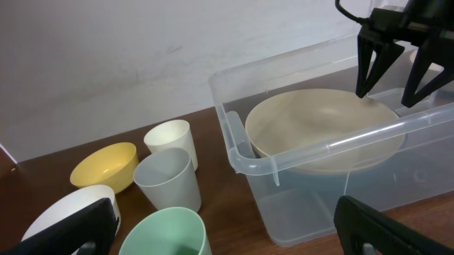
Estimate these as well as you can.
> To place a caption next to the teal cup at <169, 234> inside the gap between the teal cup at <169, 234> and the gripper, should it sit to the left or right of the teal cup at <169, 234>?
right
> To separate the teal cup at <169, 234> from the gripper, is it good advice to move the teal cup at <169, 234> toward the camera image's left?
yes
